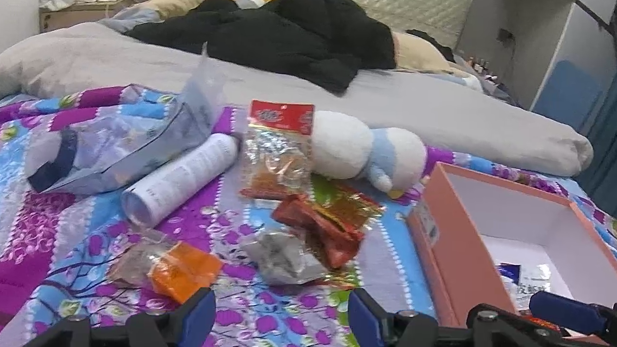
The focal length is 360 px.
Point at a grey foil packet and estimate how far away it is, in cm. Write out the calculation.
Position in the image: (283, 259)
Endpoints: (259, 230), (303, 284)
Size in pixels = √((303 - 259)² + (284 - 230)²) = 70 px
Actual size ≈ 8.2 cm
Depth = focal length · actual size / size in pixels = 360 · 8.2 / 70 = 42.2 cm
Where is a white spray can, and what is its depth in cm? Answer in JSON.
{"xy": [182, 179], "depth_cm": 45.6}
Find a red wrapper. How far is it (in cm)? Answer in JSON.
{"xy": [322, 230], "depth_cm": 46.4}
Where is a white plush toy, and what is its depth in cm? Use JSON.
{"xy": [361, 147], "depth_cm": 54.2}
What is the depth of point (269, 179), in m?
0.520
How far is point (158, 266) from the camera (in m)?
0.353
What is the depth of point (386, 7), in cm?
172.8
